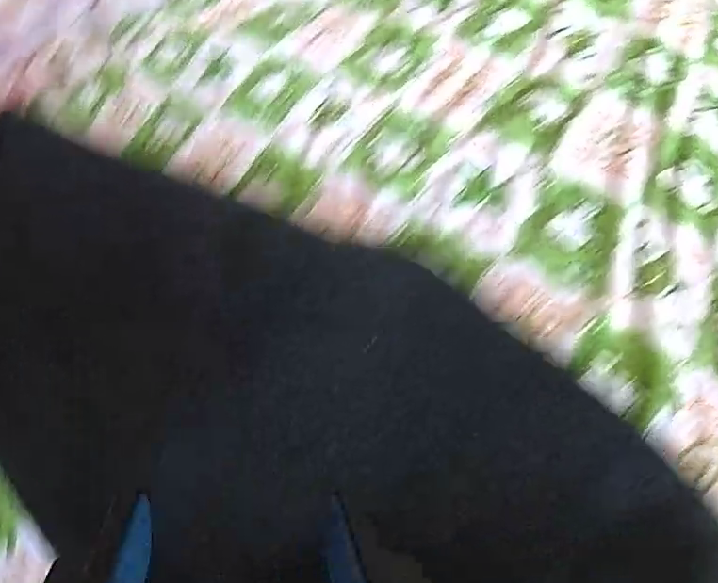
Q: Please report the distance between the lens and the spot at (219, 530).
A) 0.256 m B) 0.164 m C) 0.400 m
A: B
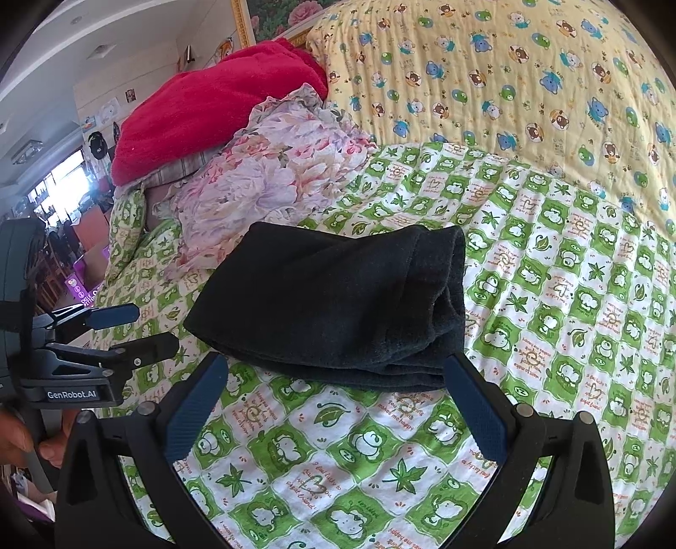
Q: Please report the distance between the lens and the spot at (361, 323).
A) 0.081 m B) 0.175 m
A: B
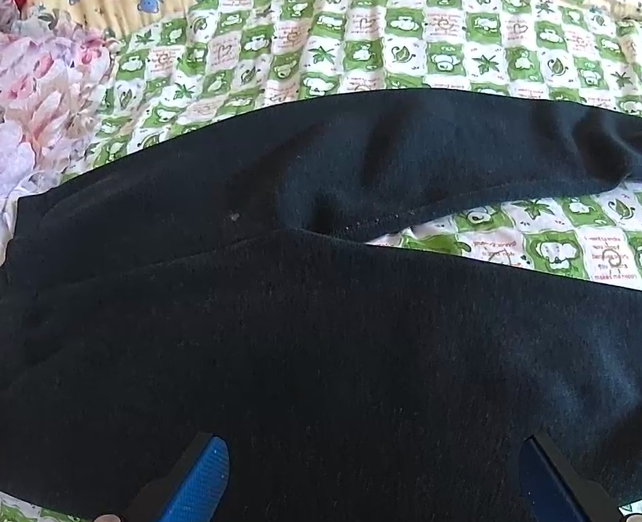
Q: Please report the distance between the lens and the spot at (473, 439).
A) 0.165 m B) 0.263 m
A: A
